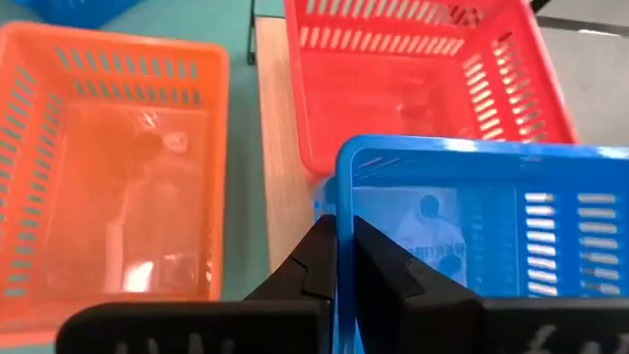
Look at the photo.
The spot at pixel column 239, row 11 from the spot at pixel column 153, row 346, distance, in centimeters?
About 27.7 cm.
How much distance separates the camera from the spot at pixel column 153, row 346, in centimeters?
About 3.5 cm.
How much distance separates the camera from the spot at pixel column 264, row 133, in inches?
About 7.7 in.
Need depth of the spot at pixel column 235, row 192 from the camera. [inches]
About 8.7 in.
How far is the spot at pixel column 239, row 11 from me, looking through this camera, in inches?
About 10.4 in.
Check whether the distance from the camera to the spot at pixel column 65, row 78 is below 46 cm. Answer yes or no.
Yes.
